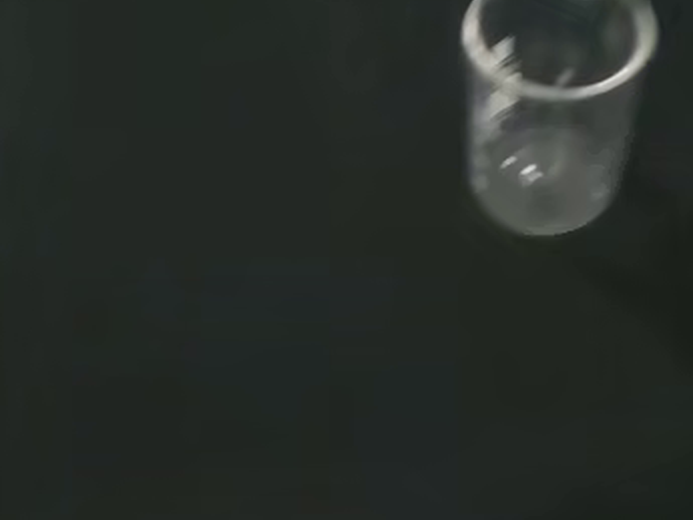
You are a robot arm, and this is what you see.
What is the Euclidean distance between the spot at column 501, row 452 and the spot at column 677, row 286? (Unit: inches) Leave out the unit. 3.2
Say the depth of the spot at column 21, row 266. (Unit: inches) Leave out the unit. 16.2
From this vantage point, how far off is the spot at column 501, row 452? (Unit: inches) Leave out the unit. 14.5
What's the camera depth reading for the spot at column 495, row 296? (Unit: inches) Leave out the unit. 15.6
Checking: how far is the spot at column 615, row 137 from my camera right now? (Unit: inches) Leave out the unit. 15.3
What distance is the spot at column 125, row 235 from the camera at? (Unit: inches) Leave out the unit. 16.4
